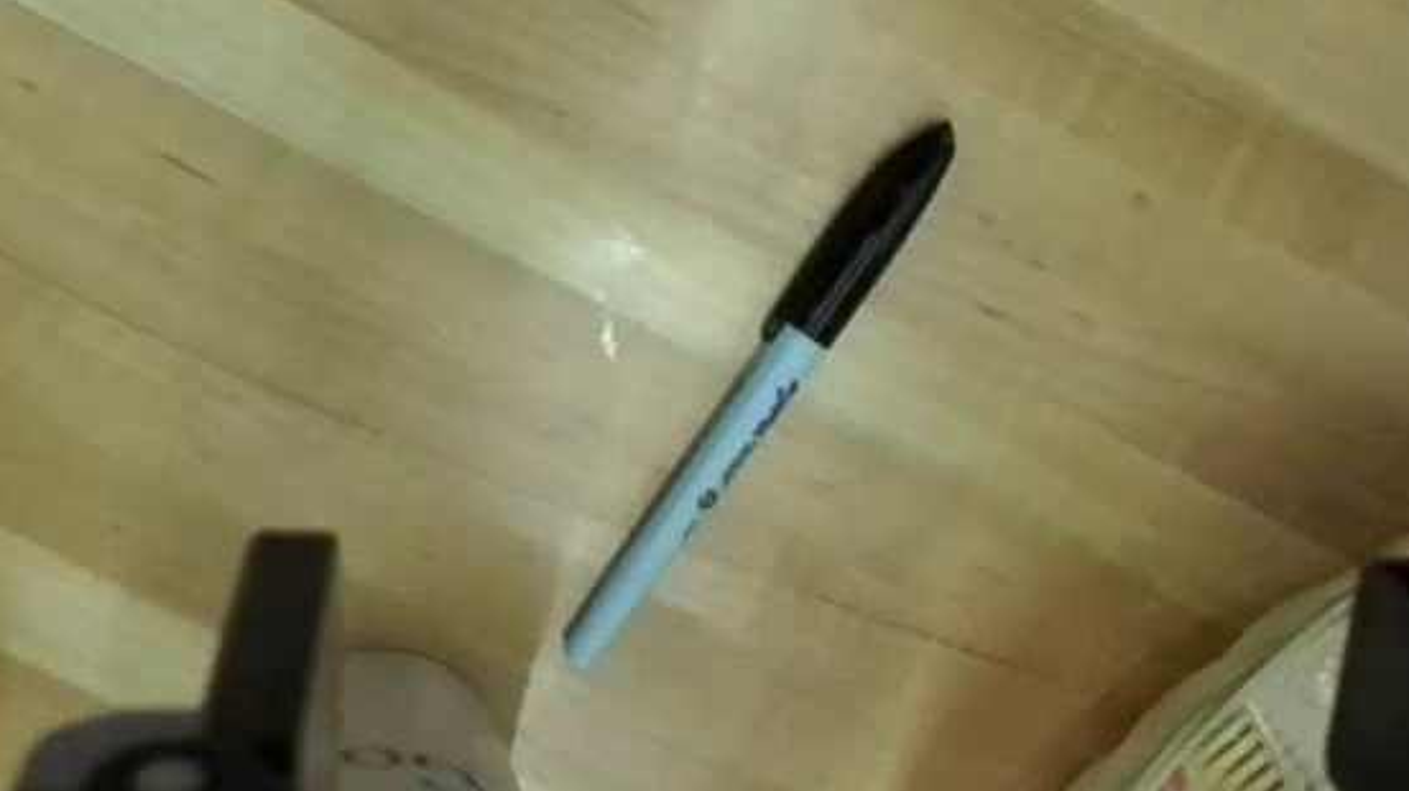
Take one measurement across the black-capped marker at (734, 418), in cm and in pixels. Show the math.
Actual size ≈ 14.1 cm
Endpoints: (567, 656), (945, 120)
Size in pixels = √((945 - 567)² + (656 - 120)²) = 656 px
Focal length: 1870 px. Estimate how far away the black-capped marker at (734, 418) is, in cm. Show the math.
Depth = focal length × actual size / size in pixels = 1870 × 14.1 / 656 = 40.2 cm
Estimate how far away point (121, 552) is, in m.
0.41
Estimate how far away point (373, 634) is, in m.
0.42
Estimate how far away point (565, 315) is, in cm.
40.4
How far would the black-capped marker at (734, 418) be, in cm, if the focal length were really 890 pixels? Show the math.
Depth = focal length × actual size / size in pixels = 890 × 14.1 / 656 = 19.1 cm
